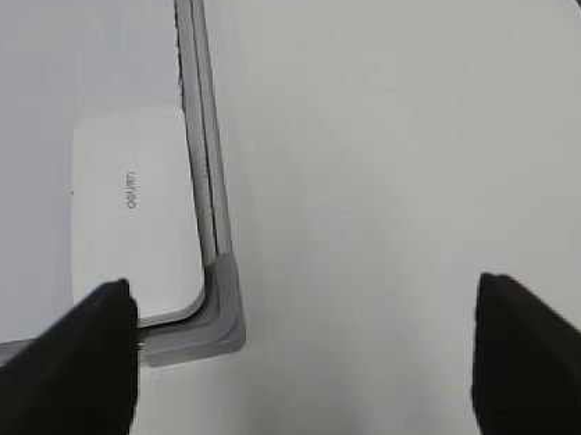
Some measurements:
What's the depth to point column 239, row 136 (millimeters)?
413
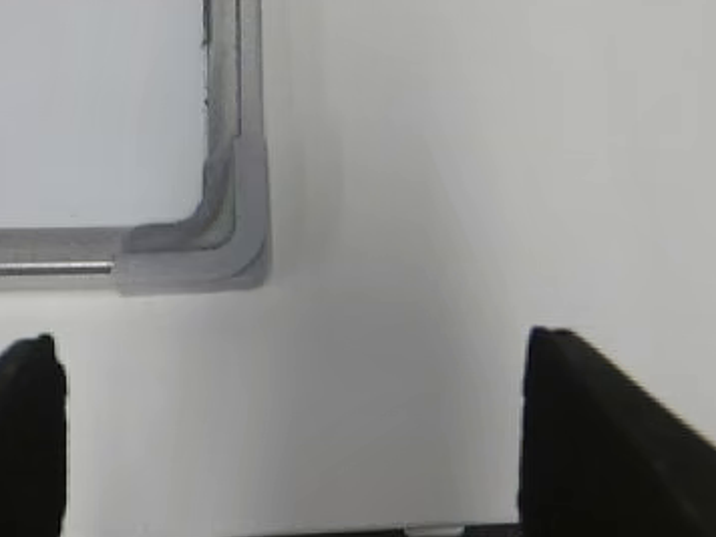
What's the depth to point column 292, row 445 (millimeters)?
298
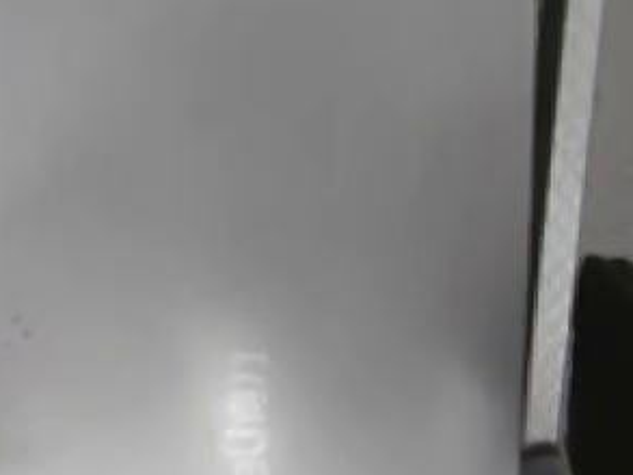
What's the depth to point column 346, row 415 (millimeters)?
127
